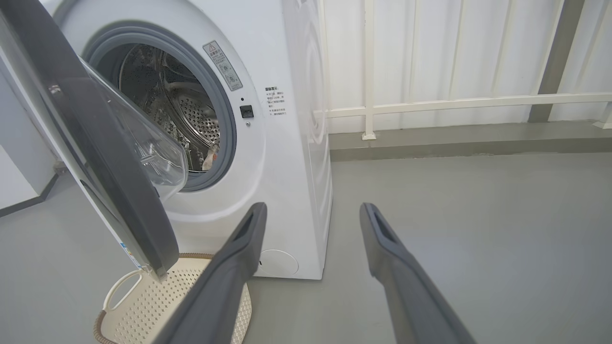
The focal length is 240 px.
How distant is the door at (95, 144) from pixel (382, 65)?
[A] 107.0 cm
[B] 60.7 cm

A

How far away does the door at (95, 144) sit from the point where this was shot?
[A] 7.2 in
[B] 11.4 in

A

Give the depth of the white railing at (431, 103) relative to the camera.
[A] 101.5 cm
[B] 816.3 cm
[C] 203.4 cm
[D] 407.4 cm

A

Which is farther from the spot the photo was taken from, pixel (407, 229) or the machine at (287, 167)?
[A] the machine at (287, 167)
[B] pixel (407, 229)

B

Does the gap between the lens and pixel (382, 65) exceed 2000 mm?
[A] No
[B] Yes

A

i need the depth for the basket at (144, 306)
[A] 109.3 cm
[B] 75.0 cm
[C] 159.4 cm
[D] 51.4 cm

D

